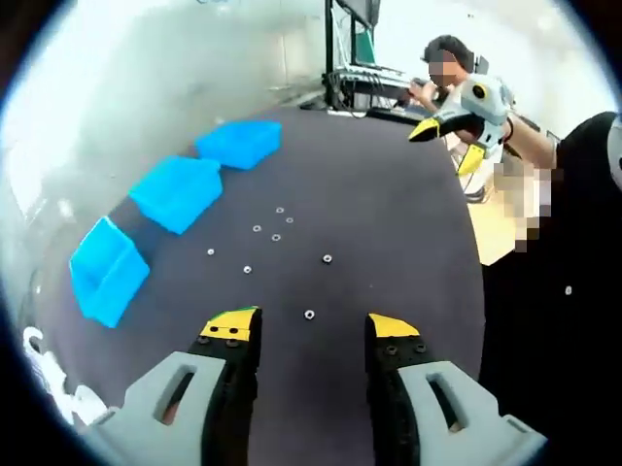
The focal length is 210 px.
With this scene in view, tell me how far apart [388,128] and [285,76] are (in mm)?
677

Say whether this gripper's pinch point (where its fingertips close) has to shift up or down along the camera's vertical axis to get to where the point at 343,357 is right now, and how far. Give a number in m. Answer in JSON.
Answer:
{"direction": "down", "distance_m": 0.060}

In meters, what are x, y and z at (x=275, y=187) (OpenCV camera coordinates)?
(-0.064, -0.057, 0.310)

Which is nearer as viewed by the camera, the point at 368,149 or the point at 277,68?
the point at 368,149

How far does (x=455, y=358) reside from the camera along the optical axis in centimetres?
12.8

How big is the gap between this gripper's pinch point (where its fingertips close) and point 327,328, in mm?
58

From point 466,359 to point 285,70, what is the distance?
1.17 metres

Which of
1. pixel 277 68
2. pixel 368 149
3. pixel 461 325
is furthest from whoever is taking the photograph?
pixel 277 68

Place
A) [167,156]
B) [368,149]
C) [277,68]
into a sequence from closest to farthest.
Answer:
[368,149] → [167,156] → [277,68]

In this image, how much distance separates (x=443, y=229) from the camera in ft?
0.79

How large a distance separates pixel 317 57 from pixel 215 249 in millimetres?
1408

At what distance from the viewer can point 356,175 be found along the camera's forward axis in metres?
0.33

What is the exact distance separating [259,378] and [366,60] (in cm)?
152.8

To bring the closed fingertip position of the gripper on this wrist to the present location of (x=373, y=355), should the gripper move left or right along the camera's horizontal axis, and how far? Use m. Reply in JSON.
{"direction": "right", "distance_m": 0.026}

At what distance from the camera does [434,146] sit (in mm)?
438

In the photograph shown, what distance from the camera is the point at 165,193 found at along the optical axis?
0.32 m

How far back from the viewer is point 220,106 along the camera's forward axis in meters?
0.56

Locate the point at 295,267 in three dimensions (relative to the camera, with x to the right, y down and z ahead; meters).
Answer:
(-0.022, 0.044, 0.210)

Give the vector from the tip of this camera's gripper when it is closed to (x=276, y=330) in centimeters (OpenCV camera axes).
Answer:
(-3.3, 4.3, 3.9)

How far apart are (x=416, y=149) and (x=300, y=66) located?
945 mm

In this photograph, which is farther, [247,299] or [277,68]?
[277,68]

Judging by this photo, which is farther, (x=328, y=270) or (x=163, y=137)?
(x=163, y=137)

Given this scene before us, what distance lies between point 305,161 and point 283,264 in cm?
21.9

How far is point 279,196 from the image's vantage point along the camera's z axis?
29.3 cm

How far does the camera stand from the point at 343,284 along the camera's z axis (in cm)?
19.5

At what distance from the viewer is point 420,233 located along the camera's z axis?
9.36 inches

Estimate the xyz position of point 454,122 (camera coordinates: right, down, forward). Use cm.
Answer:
(20.1, -15.0, 22.5)
